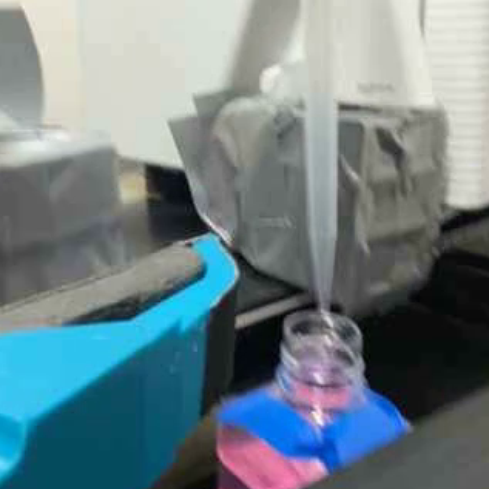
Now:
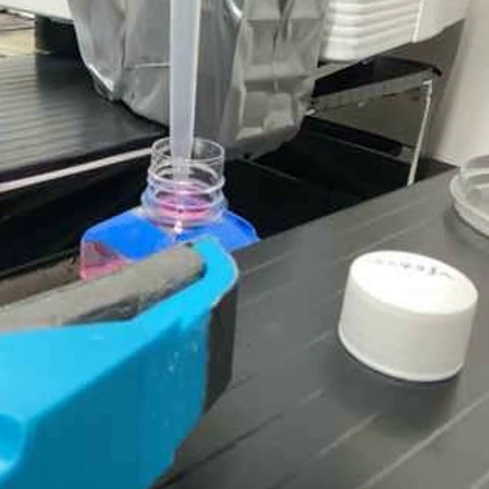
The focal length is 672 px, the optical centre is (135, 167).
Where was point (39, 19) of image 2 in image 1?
[150, 168]
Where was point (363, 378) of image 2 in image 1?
out of view
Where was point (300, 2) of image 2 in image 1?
[416, 157]
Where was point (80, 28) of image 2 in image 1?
[194, 181]
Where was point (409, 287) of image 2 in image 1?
out of view
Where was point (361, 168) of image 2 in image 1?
out of view
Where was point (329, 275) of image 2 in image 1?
out of view
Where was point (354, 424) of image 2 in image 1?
out of view
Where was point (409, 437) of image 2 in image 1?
out of view
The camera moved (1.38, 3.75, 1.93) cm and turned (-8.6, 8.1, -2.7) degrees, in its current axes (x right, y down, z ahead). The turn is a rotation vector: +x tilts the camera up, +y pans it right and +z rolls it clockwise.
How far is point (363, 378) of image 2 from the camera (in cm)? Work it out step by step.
In image 1: out of view, so can't triangulate
Depth by eye ≈ 21.4 cm
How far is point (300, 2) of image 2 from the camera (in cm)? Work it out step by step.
In image 1: (416, 157)
Lens distortion: small
With the camera's turn undone = (416, 157) rotated by (8.6, -8.1, 2.7) degrees = (315, 69)
Parallax in y = 69 − 2 = 67 px
Pixels from centre = 69 − 167 = -98 px
Depth = (focal length × move down − pixels from centre × move ahead) ÷ parallax = (672 × 3.75 − (-98) × 1.93) ÷ 67 = (2520 − (-189.14)) ÷ 67 = 2709.14 ÷ 67 = 40.4 cm
